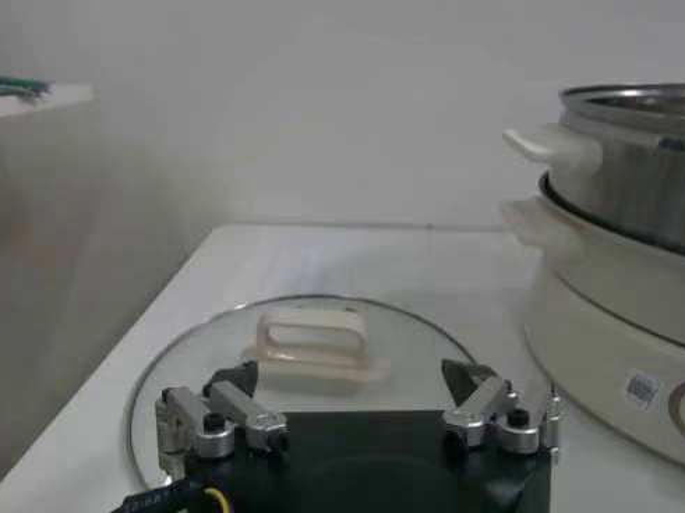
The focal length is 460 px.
Q: how far away is the spot at (x=459, y=112) from the camera in this shot
I need it in cm. Return JSON.
A: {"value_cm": 62.4}
Q: Of the spot at (x=84, y=148) and the spot at (x=627, y=41), which sits deeper in the scene? Return JSON.
A: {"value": "spot at (x=84, y=148)"}
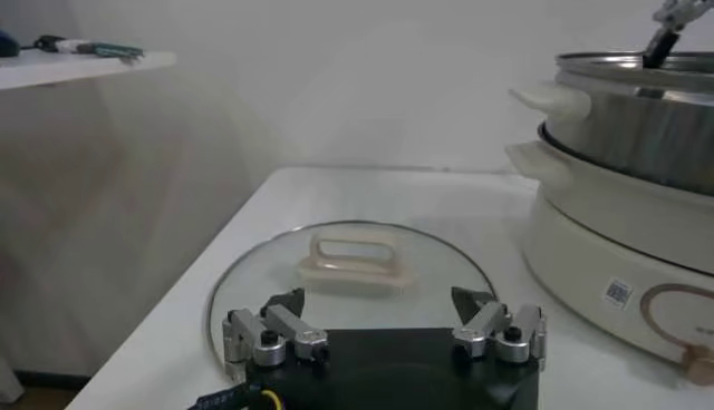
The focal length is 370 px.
Q: how far away is the spot at (x=115, y=337) from the camera in this shot
I need it in cm. Return JSON.
A: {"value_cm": 97.4}
Q: Of the spot at (x=513, y=245) and the spot at (x=473, y=187), which sits deeper in the scene? Return JSON.
A: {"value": "spot at (x=473, y=187)"}
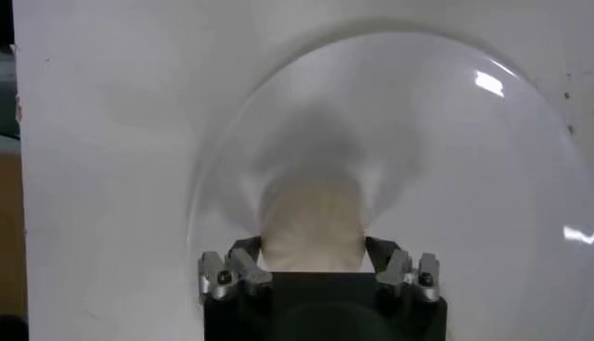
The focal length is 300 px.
Q: how far away is the spot at (x=490, y=263) from the camera in this shot
I need it in cm. Return JSON.
A: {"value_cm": 24.8}
